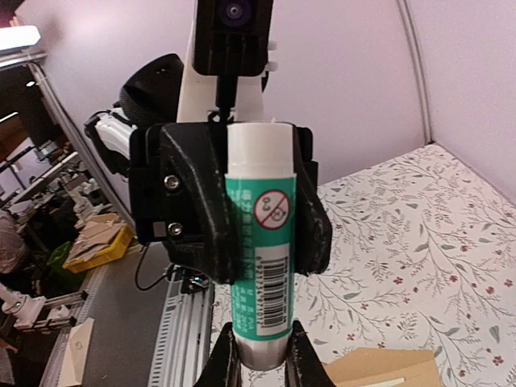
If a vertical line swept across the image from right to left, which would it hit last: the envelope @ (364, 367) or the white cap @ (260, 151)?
the white cap

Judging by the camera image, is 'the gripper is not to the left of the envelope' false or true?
false

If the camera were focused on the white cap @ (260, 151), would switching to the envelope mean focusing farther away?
yes

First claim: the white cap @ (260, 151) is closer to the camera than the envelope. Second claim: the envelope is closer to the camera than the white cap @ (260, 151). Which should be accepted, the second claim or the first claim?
the first claim

